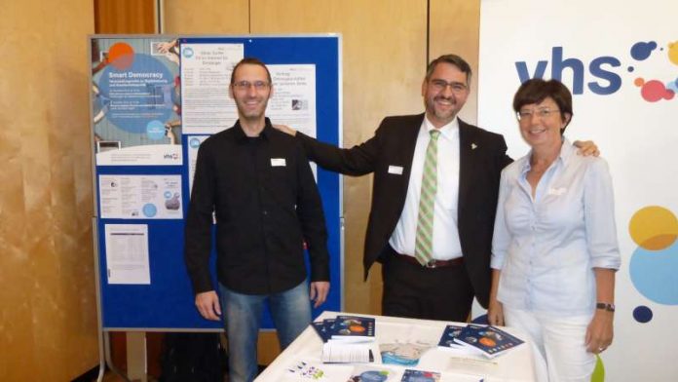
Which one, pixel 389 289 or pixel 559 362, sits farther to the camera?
pixel 389 289

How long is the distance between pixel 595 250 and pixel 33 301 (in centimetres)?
267

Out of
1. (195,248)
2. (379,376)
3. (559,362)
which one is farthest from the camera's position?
(195,248)

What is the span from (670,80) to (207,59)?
2196mm

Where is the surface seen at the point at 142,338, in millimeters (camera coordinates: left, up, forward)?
(1126, -847, 2969)

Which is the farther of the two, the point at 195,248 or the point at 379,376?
the point at 195,248

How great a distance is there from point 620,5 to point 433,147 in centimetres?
114

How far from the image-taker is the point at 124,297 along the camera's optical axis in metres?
2.74

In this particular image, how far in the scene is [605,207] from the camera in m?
1.69

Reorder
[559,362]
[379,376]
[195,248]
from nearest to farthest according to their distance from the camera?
[379,376]
[559,362]
[195,248]

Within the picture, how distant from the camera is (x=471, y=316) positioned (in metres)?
2.65

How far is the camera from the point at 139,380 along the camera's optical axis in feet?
9.80

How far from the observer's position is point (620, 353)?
2473 mm

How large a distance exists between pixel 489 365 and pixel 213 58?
77.0 inches

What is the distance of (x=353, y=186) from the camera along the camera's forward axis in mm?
3168

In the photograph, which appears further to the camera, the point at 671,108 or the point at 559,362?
the point at 671,108

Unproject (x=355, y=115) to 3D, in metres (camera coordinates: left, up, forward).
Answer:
(-0.10, 0.46, 3.14)

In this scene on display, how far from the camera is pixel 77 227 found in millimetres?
2996

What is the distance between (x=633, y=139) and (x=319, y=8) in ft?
6.11

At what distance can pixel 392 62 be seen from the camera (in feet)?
10.1

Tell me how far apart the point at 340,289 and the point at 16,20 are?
2.09 m

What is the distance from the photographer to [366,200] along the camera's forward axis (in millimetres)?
3168

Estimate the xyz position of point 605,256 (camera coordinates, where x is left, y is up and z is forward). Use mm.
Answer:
(-872, -215, 1693)
